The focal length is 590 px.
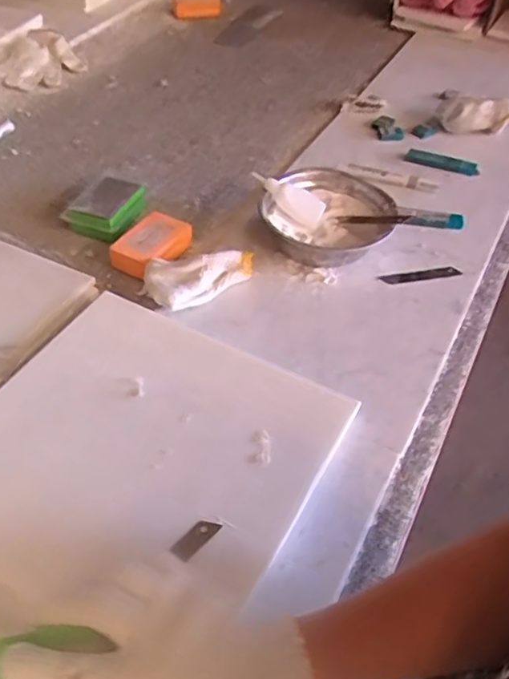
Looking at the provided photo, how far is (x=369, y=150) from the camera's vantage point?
919 mm

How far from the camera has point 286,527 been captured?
0.472m

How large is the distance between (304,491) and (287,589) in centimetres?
8.7

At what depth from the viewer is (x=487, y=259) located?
76.3 centimetres

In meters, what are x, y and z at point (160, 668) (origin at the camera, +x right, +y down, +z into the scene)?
(-0.051, 0.178, 0.299)

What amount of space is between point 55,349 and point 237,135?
0.532 meters

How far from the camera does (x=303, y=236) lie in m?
0.723

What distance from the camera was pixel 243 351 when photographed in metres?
0.603

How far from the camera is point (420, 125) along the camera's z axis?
0.966 metres

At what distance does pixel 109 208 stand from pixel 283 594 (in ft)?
1.681

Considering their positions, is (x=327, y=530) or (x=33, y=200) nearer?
(x=327, y=530)

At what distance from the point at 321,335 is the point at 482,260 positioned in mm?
255

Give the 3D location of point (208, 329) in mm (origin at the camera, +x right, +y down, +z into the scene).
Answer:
(-49, -9, 628)

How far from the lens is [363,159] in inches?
35.06

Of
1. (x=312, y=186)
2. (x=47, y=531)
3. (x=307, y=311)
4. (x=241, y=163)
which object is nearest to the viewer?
(x=47, y=531)

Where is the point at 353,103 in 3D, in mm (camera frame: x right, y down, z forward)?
(155, -375, 1008)

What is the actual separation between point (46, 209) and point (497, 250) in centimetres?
58.6

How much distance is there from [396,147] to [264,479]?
2.069 ft

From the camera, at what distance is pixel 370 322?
2.179 feet

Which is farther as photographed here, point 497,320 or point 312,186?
point 497,320

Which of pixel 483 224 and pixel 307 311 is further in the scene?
pixel 483 224

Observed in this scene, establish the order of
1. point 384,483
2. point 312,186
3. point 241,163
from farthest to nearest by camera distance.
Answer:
1. point 241,163
2. point 312,186
3. point 384,483

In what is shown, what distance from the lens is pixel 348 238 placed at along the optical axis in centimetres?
74.0
